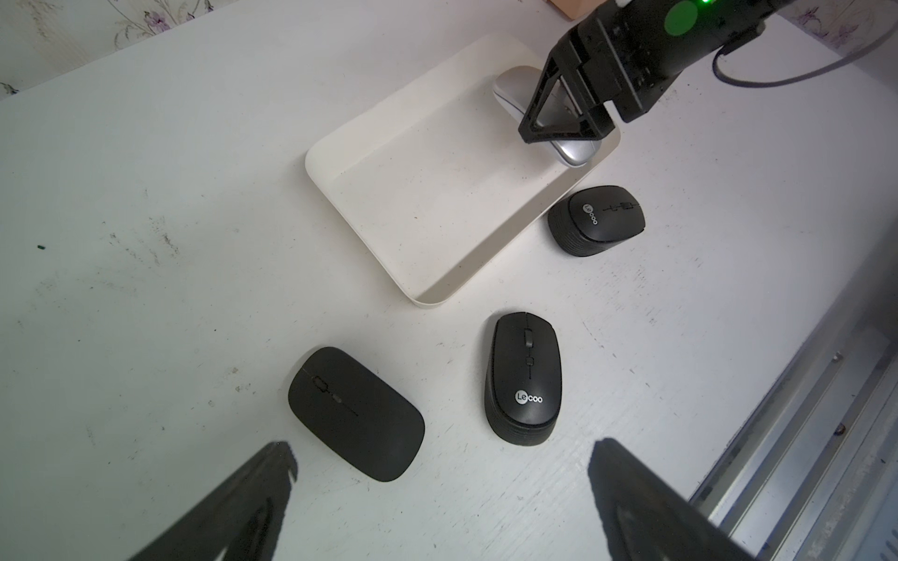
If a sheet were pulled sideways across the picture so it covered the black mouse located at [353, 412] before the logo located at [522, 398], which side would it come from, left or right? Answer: left
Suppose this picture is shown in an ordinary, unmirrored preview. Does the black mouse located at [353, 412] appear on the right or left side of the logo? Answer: left
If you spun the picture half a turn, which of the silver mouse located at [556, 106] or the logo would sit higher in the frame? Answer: the logo
